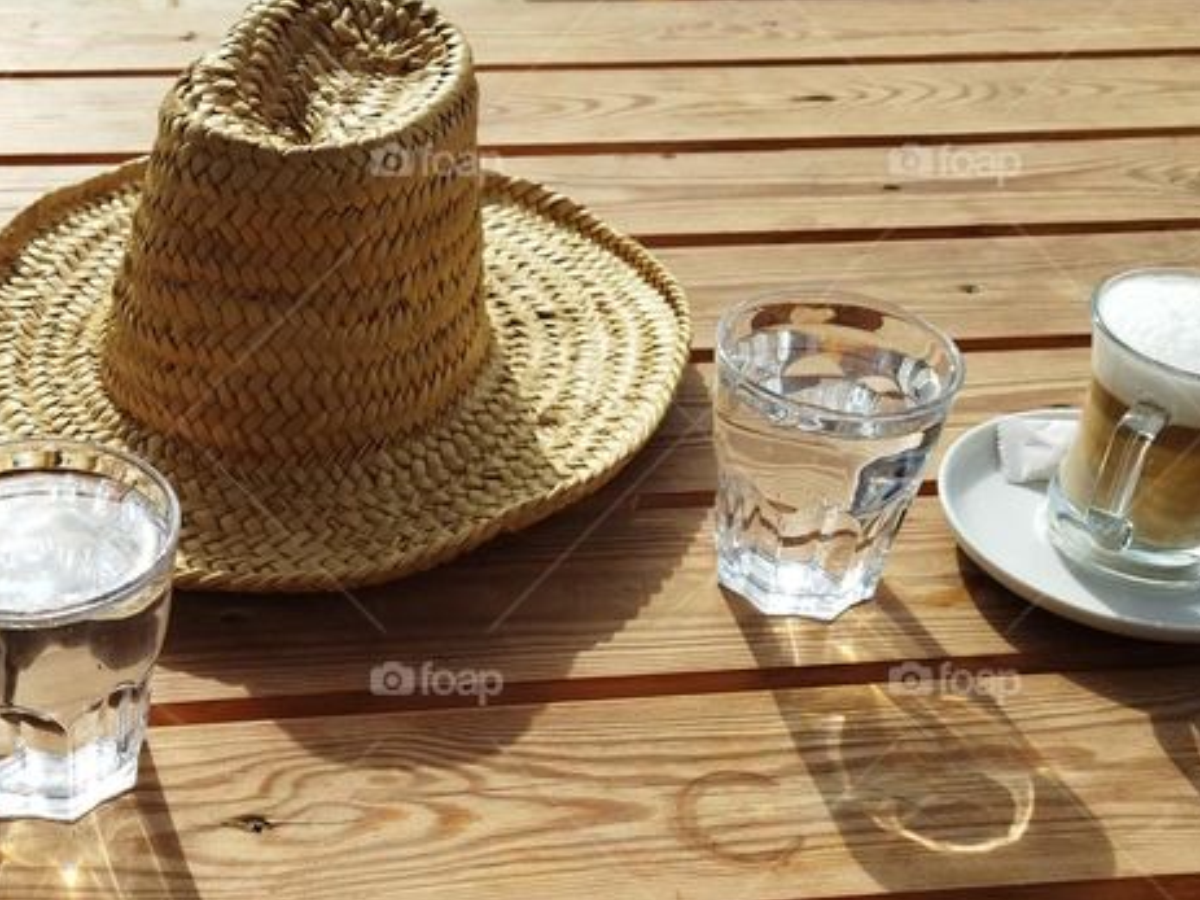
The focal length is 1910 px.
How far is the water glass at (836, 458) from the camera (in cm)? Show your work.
Edge pixels: (828, 294), (828, 621)
Actual size ~ 17.2 cm
Apparent size = 621 - 294 = 327 px
Depth = focal length * actual size / apparent size = 1910 * 17.2 / 327 = 100.5 cm
